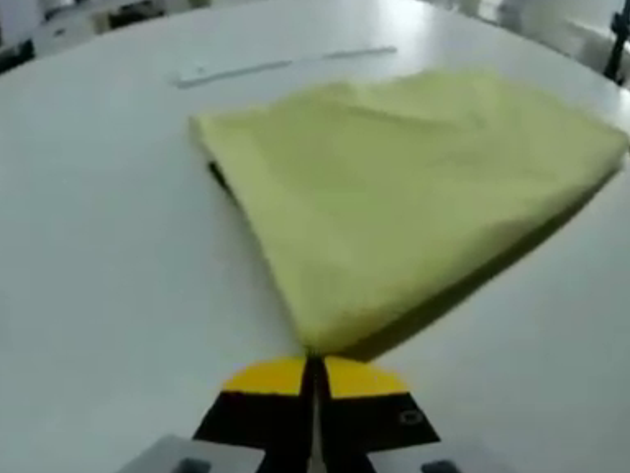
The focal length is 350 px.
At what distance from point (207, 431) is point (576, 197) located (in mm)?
254

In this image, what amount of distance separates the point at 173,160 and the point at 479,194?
0.204m

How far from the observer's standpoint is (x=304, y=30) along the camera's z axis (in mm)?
491

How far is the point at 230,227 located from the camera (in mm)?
181

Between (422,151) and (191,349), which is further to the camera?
(422,151)

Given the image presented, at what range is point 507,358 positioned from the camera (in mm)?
124

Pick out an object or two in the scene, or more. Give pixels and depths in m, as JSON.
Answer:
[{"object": "white table", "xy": [20, 268], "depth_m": 0.154}, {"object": "yellow garment", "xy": [414, 178], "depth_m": 0.201}]

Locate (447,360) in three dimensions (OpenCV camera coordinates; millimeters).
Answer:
(53, 50, 127)

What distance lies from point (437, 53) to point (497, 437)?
466 millimetres

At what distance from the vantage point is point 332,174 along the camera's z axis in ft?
0.674

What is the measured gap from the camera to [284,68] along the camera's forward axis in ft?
1.166

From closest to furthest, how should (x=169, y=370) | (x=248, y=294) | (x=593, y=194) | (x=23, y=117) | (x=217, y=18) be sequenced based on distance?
(x=169, y=370), (x=248, y=294), (x=593, y=194), (x=23, y=117), (x=217, y=18)

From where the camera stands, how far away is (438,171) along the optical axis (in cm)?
20.6

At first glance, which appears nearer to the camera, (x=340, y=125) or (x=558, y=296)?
(x=558, y=296)

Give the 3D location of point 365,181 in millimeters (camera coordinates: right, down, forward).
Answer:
(29, -32, 199)

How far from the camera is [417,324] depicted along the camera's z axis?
139mm

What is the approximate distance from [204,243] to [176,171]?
7.4 centimetres

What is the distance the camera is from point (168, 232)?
0.585 ft
